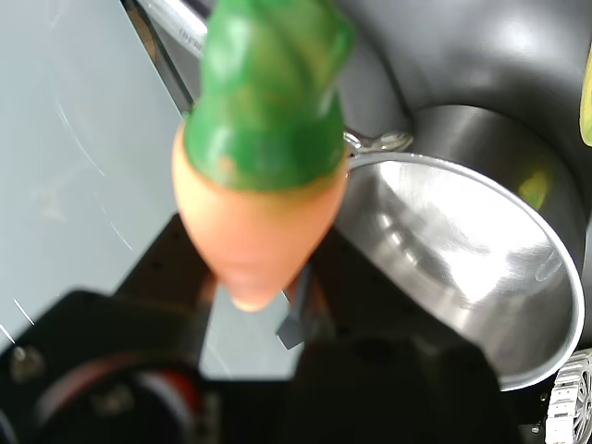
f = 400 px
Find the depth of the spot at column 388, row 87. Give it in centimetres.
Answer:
~28.7 centimetres.
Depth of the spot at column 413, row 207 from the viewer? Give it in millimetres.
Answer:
~337 millimetres.
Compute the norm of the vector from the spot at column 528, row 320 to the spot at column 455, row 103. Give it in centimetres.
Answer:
~18.5 centimetres.
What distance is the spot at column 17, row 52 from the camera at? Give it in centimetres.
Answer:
~35.6 centimetres.
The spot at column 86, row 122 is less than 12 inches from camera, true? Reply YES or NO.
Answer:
NO.
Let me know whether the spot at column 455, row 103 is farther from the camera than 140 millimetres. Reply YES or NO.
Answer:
YES.
